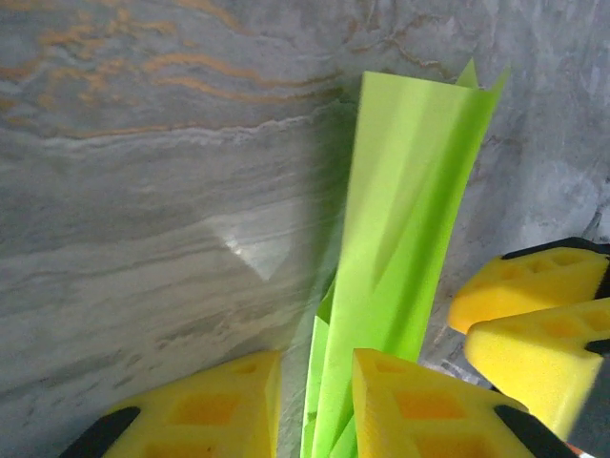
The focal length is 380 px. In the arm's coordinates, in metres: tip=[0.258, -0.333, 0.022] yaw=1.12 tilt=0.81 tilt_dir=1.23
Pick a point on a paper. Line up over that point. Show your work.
Paper: at (420, 131)
Spot straight below the gripper: (292, 354)
Error right in the picture ≈ 0.042 m
Error up in the picture ≈ 0.054 m
Picture right, in the arm's axes = (cos(yaw), sin(yaw)) = (cos(1.12), sin(1.12)) = (0.436, 0.900)
Picture up, in the arm's axes = (-sin(yaw), cos(yaw)) = (-0.900, 0.436)
Move = error right · picture right + error up · picture up = 0.042 · (0.436, 0.900) + 0.054 · (-0.900, 0.436) = (-0.030, 0.061) m
Goal = tip + move = (0.258, -0.333) + (-0.030, 0.061) = (0.228, -0.272) m
Distance to move = √((-0.030)² + 0.061²) = 0.068 m
Lined up before moving (within 0.02 m)? 0.068 ≥ 0.02, so no
